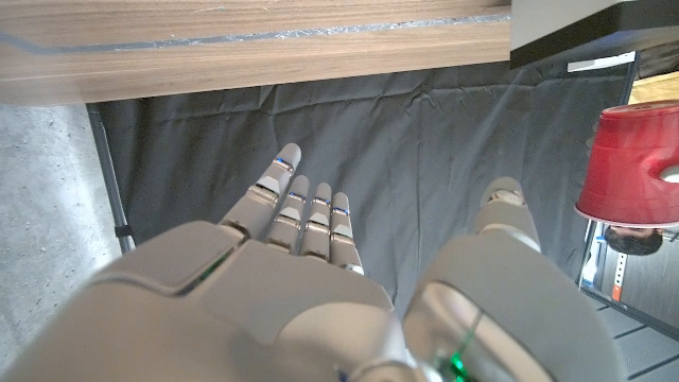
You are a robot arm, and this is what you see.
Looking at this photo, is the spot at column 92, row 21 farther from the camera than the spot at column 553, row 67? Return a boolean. false
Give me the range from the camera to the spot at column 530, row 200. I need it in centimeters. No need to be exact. approximately 83 centimeters
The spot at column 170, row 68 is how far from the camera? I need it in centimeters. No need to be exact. approximately 36 centimeters
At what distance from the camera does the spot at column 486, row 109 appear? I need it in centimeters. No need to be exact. approximately 71 centimeters
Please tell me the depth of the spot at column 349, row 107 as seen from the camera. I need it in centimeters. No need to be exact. approximately 60 centimeters
